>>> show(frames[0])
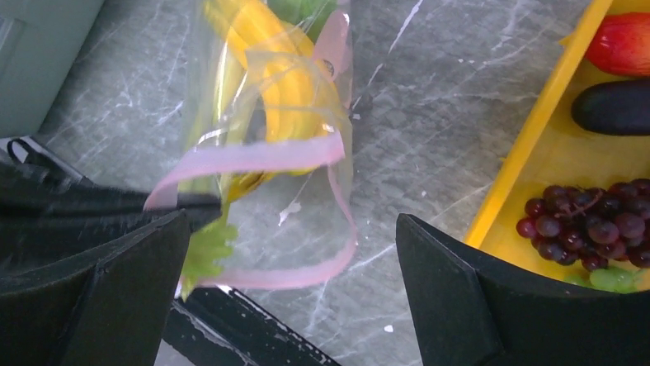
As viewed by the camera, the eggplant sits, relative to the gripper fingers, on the right.
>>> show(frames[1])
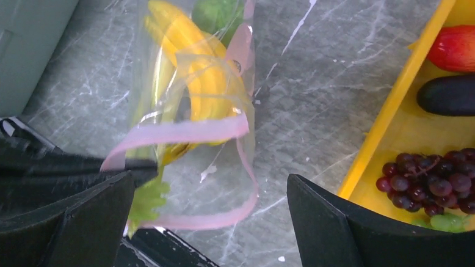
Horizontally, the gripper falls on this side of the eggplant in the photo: left
